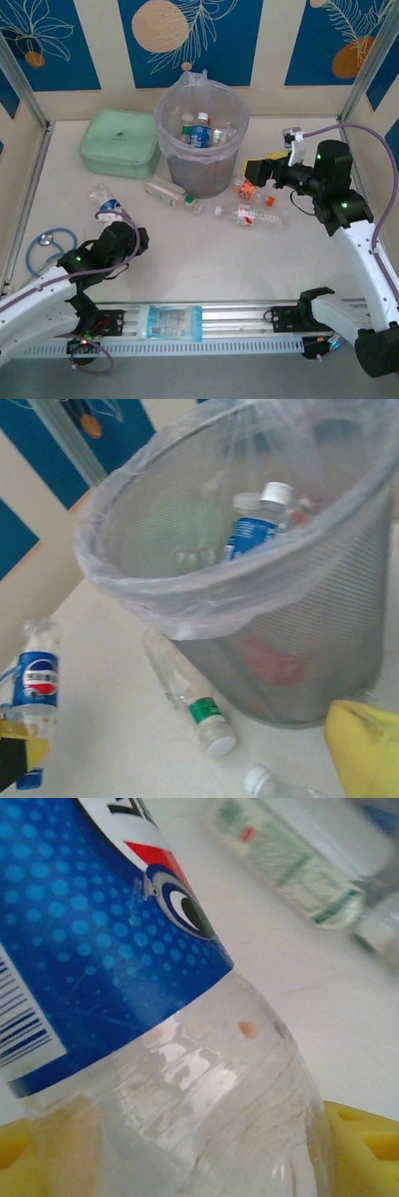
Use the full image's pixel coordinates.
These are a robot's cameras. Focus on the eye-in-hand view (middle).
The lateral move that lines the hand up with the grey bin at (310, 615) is 10 cm to the right.
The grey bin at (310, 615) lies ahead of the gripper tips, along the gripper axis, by 13 cm.
